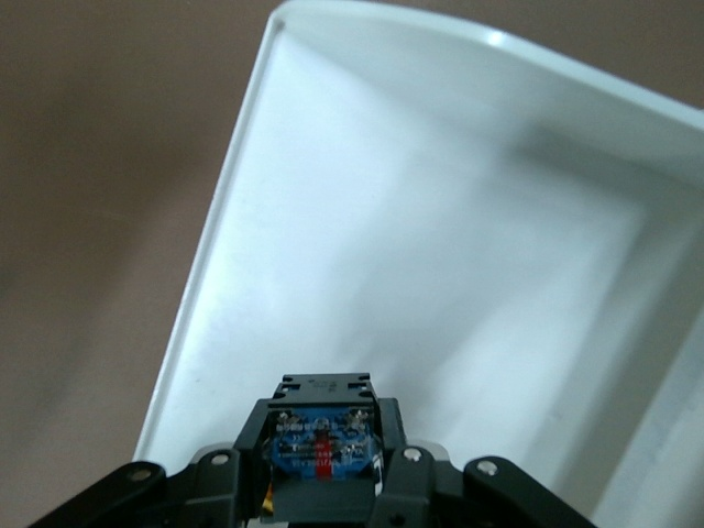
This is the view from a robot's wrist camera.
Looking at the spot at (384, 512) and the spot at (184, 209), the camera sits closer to the spot at (384, 512).
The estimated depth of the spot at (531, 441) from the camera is 292 millimeters.
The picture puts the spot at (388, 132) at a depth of 242 millimeters.
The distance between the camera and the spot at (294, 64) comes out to 214 millimeters.
